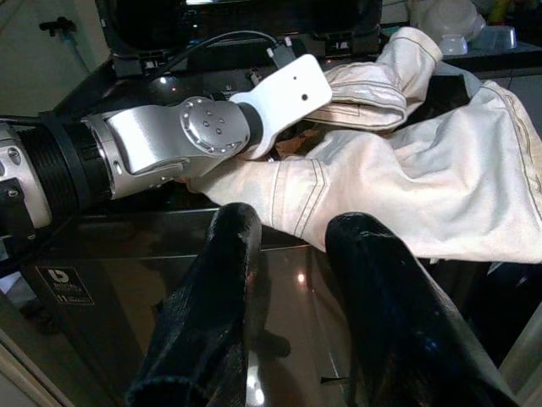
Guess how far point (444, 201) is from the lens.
25.6 cm
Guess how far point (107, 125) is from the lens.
21.5 cm
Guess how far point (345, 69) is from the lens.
32.3 cm
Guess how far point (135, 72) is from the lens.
69.4 cm
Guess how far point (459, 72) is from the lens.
35.2 cm
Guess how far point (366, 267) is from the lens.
7.4 cm
